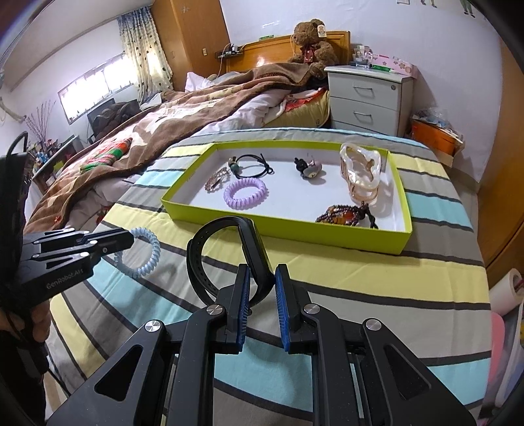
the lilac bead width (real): 5.3 cm
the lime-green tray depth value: 14.9 cm
